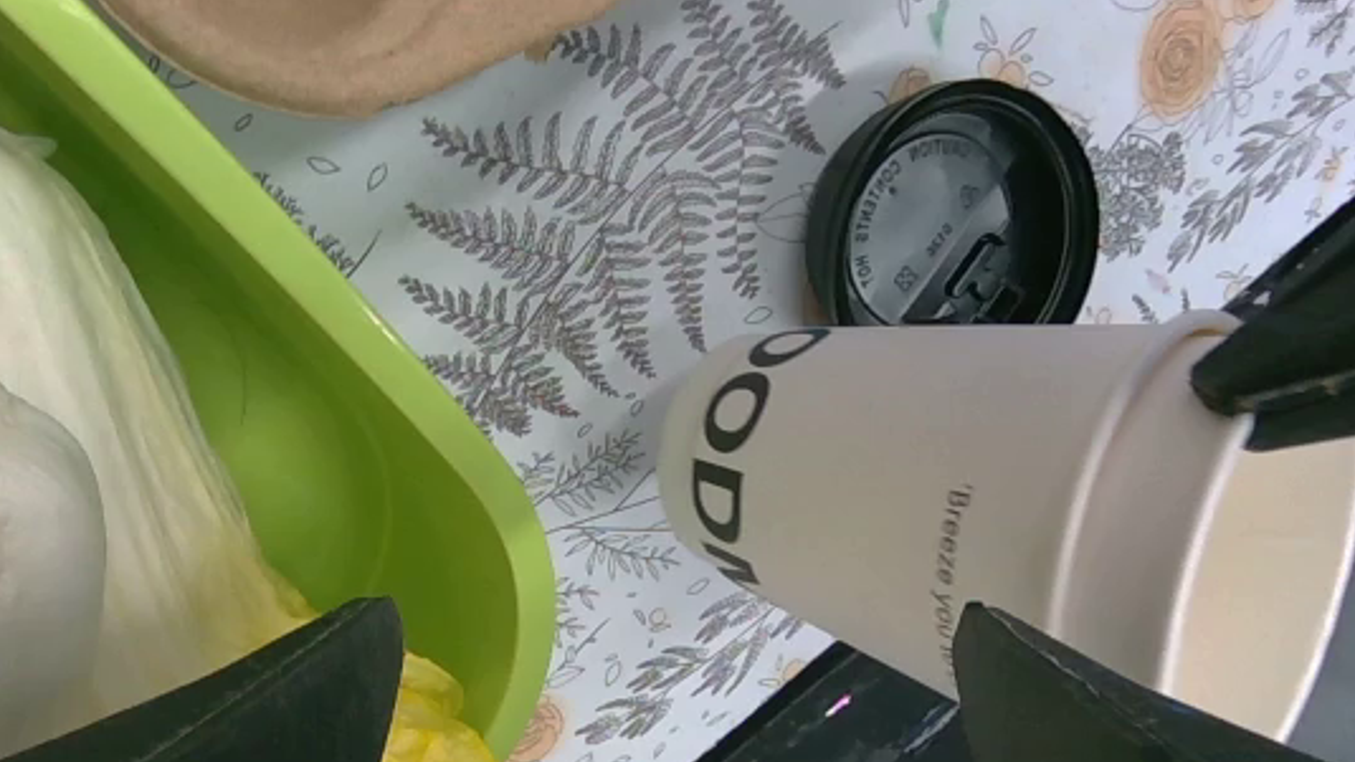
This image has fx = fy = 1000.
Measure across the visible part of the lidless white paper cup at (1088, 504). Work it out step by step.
True span: about 14.6 cm
Endpoints: (661, 448), (1354, 539)
Span in the image = sqrt((1354 - 661)^2 + (539 - 448)^2) = 699 px
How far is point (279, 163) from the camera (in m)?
0.223
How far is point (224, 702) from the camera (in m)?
0.100
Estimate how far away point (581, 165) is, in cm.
25.5
